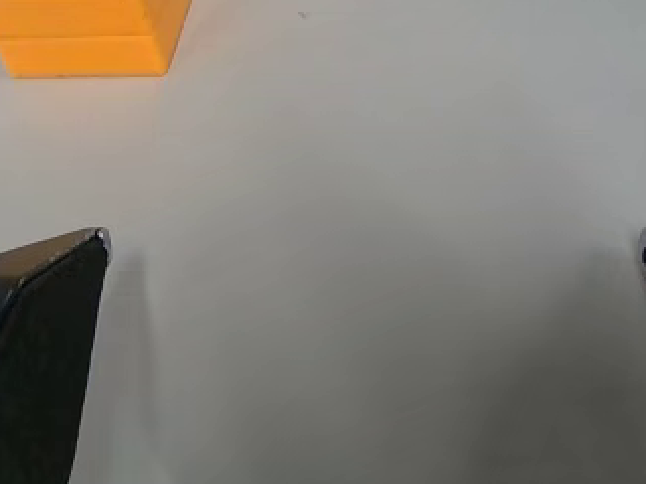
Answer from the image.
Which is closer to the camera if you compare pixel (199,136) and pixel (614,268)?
pixel (614,268)
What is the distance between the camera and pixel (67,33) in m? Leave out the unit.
0.135
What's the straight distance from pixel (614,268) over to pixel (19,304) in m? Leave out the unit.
0.074
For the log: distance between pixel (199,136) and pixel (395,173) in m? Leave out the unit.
0.033
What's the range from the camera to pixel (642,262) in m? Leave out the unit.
0.105
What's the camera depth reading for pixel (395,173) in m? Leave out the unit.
0.118
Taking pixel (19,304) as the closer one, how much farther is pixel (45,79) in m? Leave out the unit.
0.070
